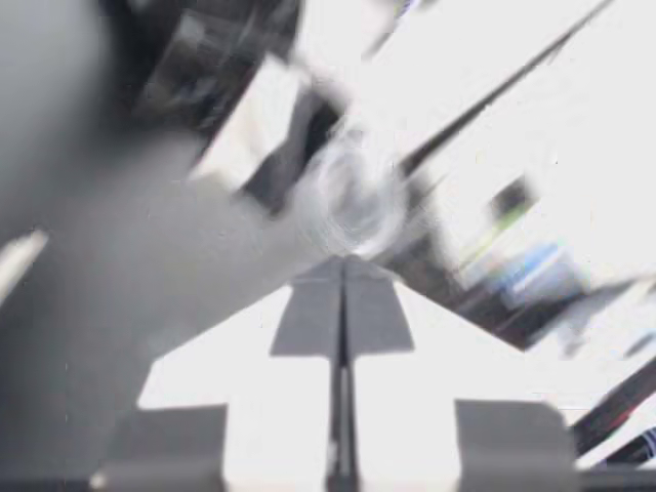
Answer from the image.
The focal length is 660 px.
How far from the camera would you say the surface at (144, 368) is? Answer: 39.2 centimetres.
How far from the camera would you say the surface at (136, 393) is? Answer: 37.6 centimetres.
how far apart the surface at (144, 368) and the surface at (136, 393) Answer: 2.0 centimetres.
